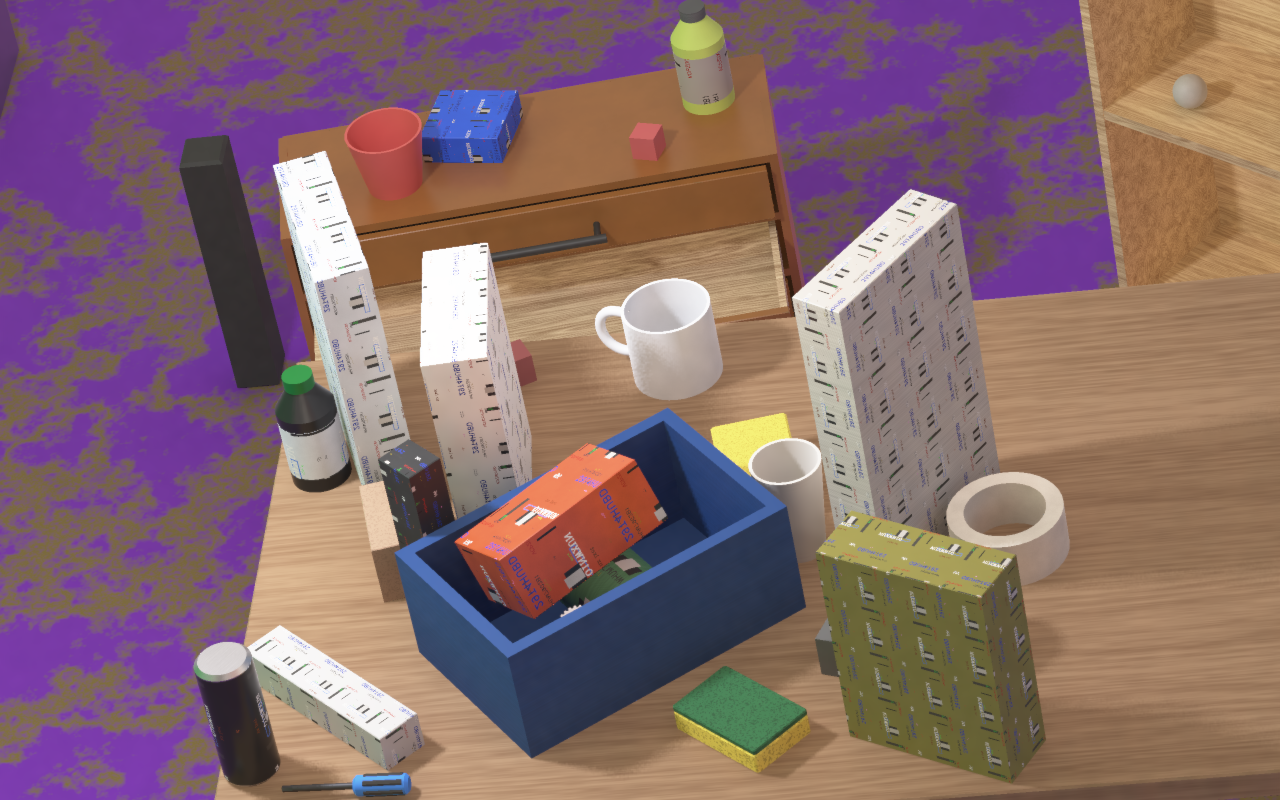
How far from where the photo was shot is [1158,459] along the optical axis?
16.849ft

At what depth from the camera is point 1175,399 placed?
5.20 m

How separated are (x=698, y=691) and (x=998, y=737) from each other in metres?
0.30

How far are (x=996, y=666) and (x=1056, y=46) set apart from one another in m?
2.45

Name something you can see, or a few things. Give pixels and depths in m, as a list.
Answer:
- sponge (741,719): 4.900 m

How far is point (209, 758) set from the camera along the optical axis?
624.5 cm

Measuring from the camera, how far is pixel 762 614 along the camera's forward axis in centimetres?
502.5

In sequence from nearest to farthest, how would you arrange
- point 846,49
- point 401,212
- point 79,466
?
1. point 401,212
2. point 79,466
3. point 846,49

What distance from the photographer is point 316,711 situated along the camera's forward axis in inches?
197.64

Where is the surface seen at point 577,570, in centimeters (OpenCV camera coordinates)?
(-5.6, 15.3, 495.9)

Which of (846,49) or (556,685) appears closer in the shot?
(556,685)

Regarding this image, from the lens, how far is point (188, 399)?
6789 mm

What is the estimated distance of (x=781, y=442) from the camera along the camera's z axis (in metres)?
5.08

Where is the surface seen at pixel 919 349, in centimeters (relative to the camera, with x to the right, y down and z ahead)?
(25.2, -4.5, 497.1)

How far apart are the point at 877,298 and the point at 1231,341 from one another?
0.51 meters

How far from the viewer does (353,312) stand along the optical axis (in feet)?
16.77

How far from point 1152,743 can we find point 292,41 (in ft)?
9.27

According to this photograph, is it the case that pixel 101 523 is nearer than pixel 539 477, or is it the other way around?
pixel 539 477
